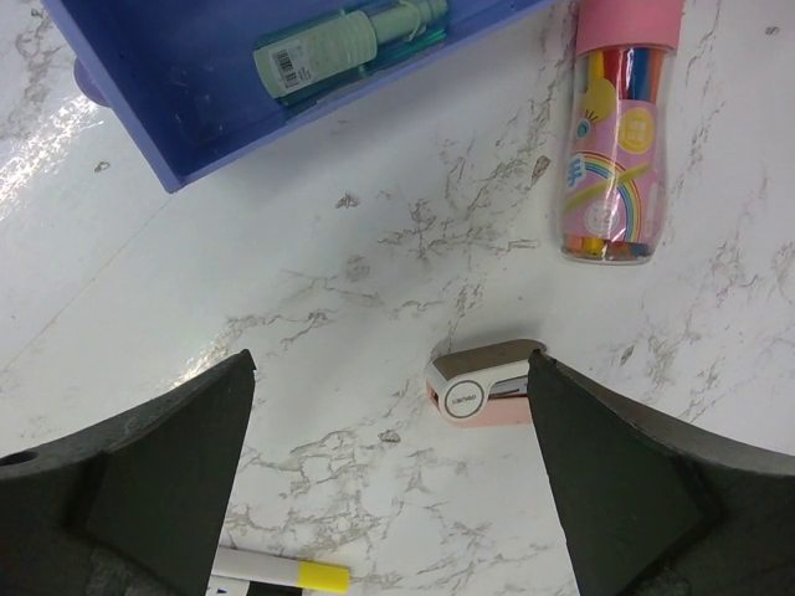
- the purple-blue bin near [169, 62] horizontal side vs hand: left
- the purple-blue bin near [169, 62] approach depth from fingertips (centimetres): 11.6
